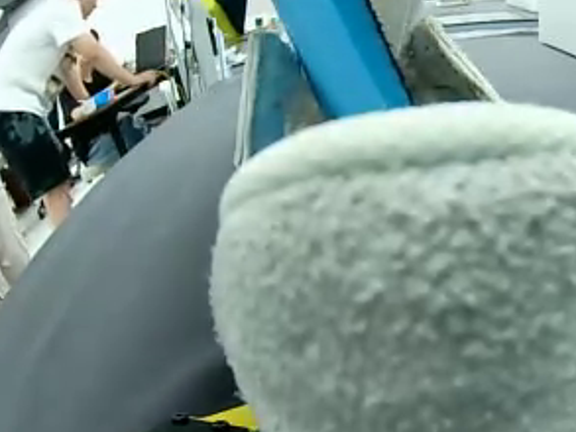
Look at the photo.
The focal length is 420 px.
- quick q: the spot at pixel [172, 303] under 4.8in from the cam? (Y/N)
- N
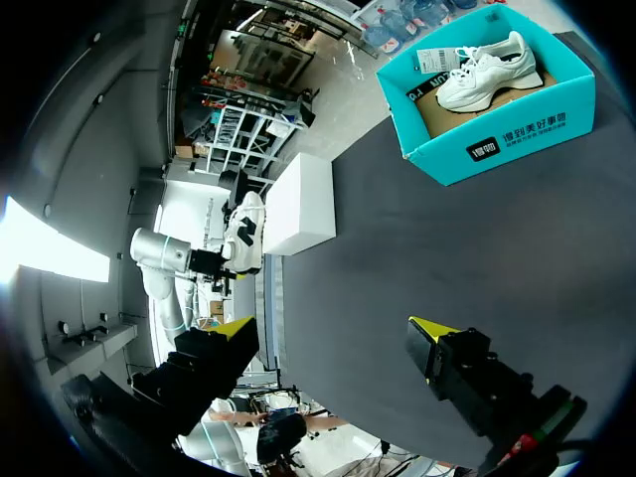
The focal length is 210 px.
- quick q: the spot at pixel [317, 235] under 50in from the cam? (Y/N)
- Y
